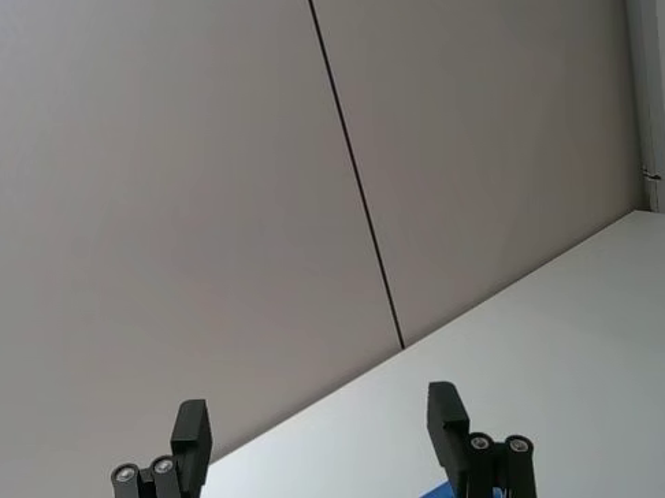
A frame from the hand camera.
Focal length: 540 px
<question>Please tell me the depth of the surface at (272, 52) as seen from the camera. Measure in cm.</question>
<answer>48.3</answer>
<question>So how far away from us is the surface at (289, 374) in this picture, in cm?</question>
<answer>54.8</answer>
<question>Report the point-to-point distance between the surface at (259, 283) and the surface at (272, 52). Measure in cm.</question>
<answer>21.5</answer>
<question>How much farther from the camera is the surface at (148, 404) than the surface at (4, 132), in cm?</question>
<answer>9.3</answer>
